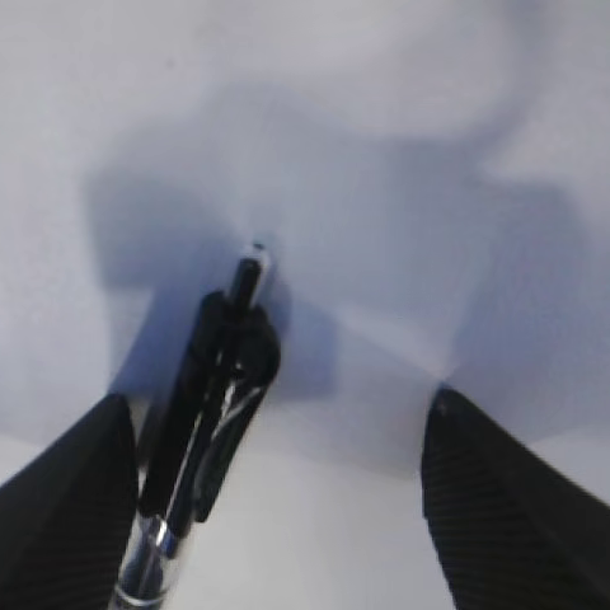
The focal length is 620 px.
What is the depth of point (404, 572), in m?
0.139
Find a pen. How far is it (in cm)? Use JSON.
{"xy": [231, 359], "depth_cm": 10.5}
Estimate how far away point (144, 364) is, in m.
0.116
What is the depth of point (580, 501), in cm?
8.0
